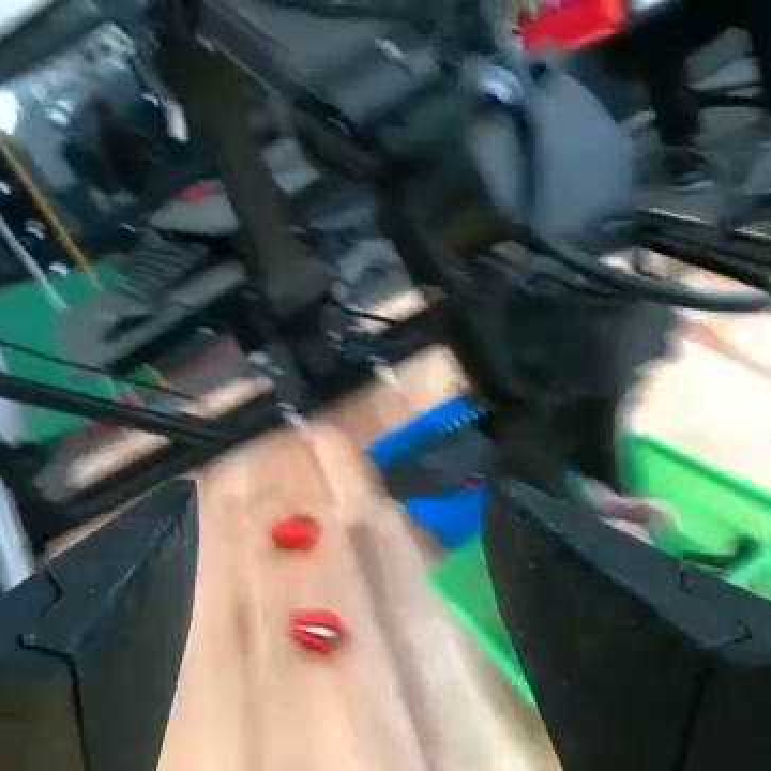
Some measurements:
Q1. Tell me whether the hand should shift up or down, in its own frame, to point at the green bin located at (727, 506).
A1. down

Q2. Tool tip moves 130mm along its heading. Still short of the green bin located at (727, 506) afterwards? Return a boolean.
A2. true

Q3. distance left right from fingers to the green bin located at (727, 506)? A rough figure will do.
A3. right: 21cm

